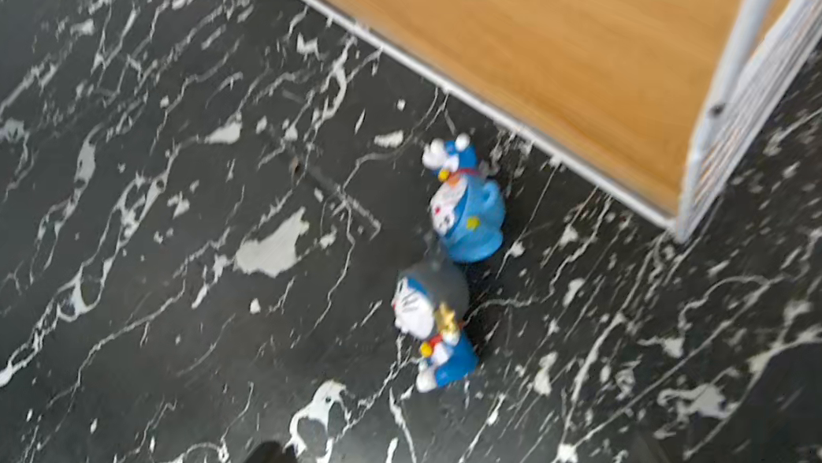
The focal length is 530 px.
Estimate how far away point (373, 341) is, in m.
0.23
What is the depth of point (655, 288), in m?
0.20
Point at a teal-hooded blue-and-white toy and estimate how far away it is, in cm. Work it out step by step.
Position in the image: (468, 213)
Edge pixels: (452, 140), (478, 260)
Size in pixels = sqrt((478 - 452)^2 + (260 - 140)^2) = 123 px
Actual size: about 4.8 cm
Distance = focal length * actual size / size in pixels = 530 * 4.8 / 123 = 20.7 cm
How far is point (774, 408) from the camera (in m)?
0.17
